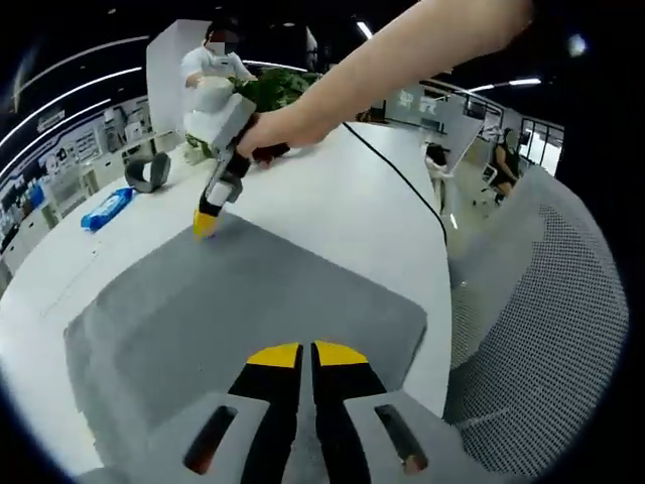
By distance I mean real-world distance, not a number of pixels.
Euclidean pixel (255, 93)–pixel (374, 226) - 47.2 cm
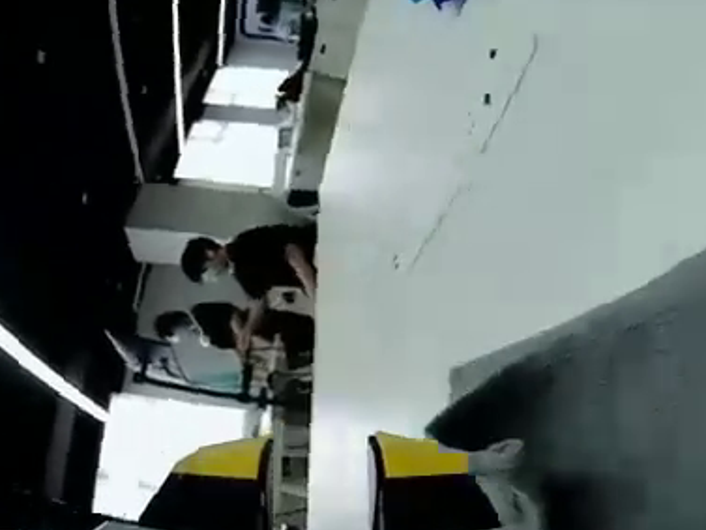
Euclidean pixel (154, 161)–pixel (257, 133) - 165.2 cm
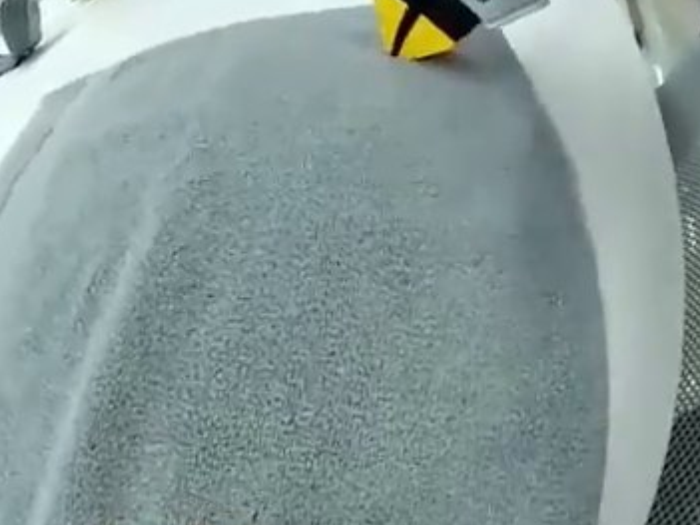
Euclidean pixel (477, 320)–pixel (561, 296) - 3.4 cm
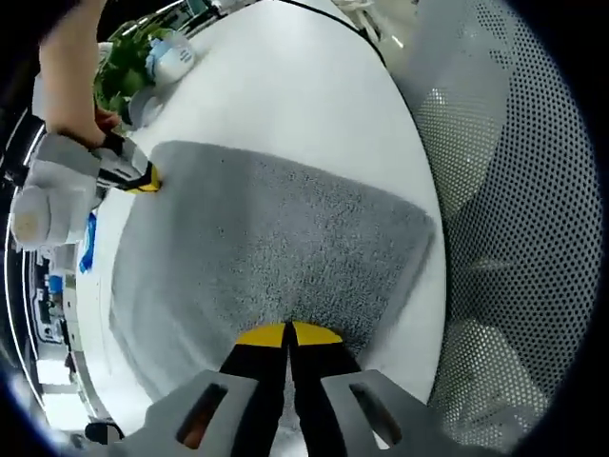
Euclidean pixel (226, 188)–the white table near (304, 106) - 10.5 cm
